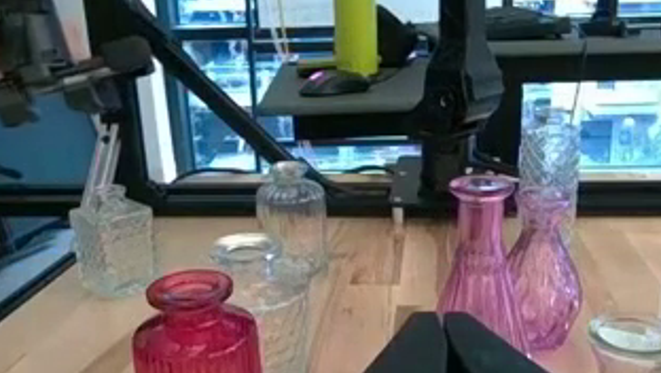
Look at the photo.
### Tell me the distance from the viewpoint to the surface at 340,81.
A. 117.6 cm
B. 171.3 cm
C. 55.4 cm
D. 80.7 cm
A. 117.6 cm

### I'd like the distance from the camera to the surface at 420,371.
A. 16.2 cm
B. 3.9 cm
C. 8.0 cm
C. 8.0 cm

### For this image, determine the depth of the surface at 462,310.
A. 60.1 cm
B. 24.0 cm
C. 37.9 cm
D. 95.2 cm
C. 37.9 cm

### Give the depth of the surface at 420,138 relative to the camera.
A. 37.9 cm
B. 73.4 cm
B. 73.4 cm

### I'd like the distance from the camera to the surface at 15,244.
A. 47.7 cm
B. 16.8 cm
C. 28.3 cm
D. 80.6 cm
D. 80.6 cm

